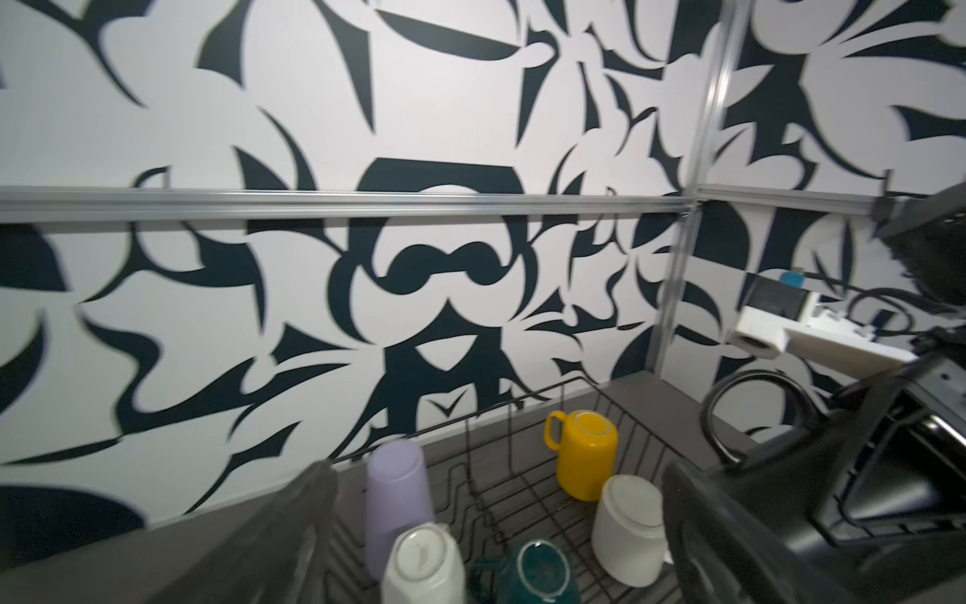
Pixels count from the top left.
Question: Which way should the white mug at 629,542 slide to get closer to the centre of the photo, right or left? Format: JSON
Answer: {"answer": "left"}

Question: If the rule is 'grab the glossy teal ceramic mug at 535,577 unless it is farther from the camera than the yellow mug at 588,439', should the glossy teal ceramic mug at 535,577 be grabbed? Format: JSON
Answer: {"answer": "yes"}

